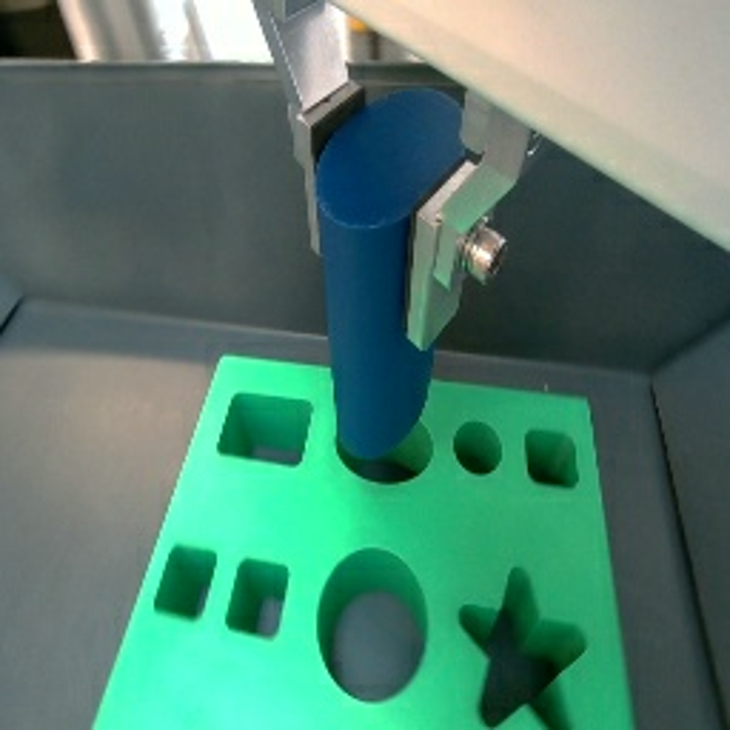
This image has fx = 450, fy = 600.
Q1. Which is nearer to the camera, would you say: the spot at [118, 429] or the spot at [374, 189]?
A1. Looks like the spot at [374, 189].

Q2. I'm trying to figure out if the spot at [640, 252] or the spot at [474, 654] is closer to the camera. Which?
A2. The nearer one is the spot at [474, 654].

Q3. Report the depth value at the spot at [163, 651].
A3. Maybe 0.212 m.

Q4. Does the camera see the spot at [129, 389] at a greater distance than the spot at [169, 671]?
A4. Yes

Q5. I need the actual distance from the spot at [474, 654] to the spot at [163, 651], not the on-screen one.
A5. About 0.147 m apart.

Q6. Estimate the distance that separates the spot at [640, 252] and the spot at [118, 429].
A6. Looks like 0.379 m.

